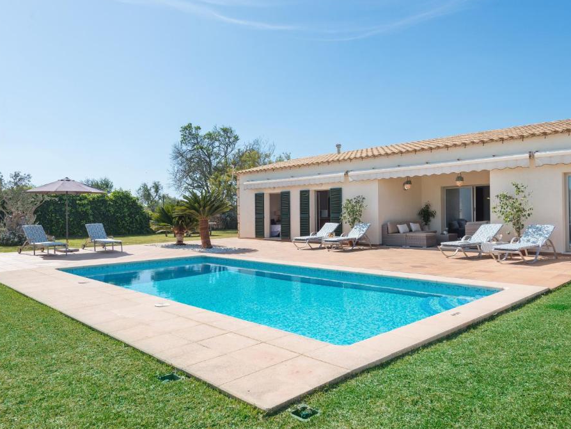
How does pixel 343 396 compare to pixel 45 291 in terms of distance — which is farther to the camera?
pixel 45 291

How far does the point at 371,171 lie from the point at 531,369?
16.6m

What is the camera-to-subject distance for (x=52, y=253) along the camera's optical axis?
18.3 m

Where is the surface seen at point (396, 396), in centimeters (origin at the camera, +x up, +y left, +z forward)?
(-179, -109, 409)

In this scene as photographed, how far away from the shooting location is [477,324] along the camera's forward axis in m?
6.67

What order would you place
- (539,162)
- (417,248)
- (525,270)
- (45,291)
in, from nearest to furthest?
(45,291) < (525,270) < (539,162) < (417,248)

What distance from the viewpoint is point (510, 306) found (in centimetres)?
765

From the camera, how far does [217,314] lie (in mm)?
7493

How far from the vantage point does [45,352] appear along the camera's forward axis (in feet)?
17.7

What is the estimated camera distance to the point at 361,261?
1484 centimetres

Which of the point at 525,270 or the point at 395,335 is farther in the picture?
the point at 525,270

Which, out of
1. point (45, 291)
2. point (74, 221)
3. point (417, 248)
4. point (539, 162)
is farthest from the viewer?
point (74, 221)

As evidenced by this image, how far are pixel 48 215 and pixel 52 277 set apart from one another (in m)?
19.7

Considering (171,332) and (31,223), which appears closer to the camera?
(171,332)

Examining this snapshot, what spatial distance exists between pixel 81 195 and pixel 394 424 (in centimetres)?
3200

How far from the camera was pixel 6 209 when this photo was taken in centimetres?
2600

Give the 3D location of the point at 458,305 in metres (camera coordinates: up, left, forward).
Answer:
(-1.98, -3.76, 9.03)

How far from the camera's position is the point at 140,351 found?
5409 millimetres

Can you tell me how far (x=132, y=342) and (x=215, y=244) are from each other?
18.1 metres

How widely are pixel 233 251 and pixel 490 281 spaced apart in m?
11.8

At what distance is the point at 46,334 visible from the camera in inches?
243

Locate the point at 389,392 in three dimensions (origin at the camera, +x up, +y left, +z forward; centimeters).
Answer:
(-179, -105, 417)

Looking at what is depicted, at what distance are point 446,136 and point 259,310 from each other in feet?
58.5
